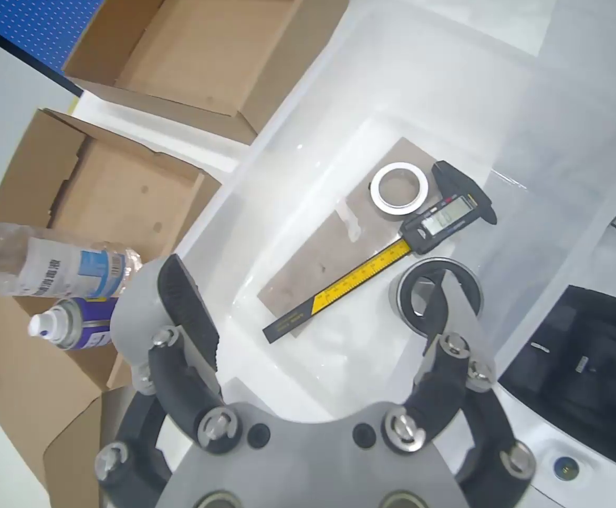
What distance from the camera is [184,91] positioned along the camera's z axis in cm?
32.9

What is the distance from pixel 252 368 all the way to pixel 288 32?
1.066 feet

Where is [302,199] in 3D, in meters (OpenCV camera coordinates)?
(-0.006, -0.056, 0.262)

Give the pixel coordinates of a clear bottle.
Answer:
(60, 266)

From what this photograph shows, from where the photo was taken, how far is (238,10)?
1.074 feet

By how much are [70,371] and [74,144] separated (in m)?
0.32

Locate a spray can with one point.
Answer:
[66,324]

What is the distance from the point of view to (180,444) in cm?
25.6

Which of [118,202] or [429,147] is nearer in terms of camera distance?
[429,147]

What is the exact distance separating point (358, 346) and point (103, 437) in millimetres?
330

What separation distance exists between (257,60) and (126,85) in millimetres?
219

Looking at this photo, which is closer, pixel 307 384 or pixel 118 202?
pixel 307 384

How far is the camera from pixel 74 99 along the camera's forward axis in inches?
66.21

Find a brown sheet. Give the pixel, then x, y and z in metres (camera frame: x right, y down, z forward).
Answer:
[316, 254], at (0.009, 0.000, 0.249)

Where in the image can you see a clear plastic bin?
(316, 91)

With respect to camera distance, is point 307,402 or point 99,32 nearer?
point 307,402

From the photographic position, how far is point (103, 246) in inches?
10.14

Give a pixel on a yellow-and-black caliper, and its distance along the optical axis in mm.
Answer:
[371,260], 227 mm

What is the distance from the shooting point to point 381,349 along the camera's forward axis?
220 mm

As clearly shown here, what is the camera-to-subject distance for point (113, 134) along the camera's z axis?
0.27 meters

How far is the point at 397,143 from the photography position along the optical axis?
246 millimetres

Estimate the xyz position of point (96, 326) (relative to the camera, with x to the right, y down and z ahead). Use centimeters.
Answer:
(-18.0, 6.2, 20.6)

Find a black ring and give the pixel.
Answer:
[437, 300]
